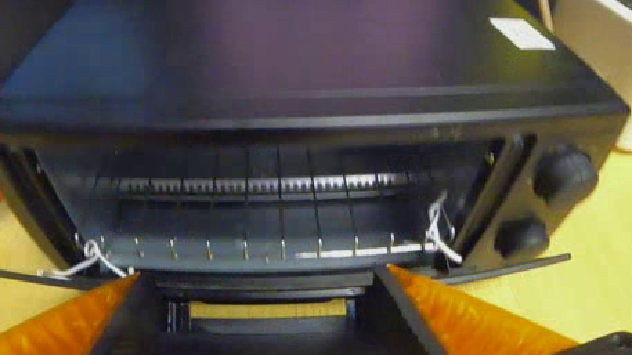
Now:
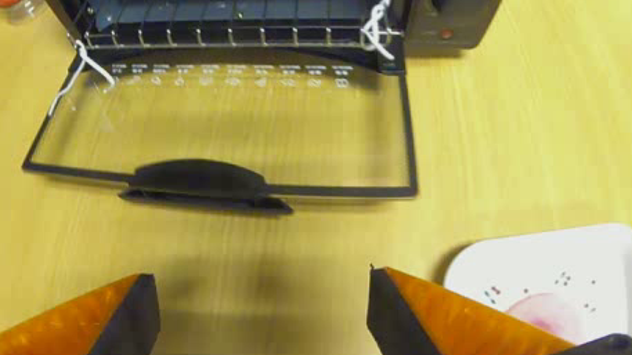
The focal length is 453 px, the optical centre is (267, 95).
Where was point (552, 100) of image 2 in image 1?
[582, 300]
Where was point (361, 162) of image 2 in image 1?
out of view
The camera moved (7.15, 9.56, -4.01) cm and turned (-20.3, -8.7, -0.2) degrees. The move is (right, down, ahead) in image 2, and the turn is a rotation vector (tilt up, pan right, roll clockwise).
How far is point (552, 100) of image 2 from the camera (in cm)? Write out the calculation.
In image 1: (582, 300)
Lens distortion: too large to triangulate
Estimated depth ≈ 32.4 cm
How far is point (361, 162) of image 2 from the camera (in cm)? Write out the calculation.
In image 1: out of view, so can't triangulate
Estimated depth ≈ 31.1 cm
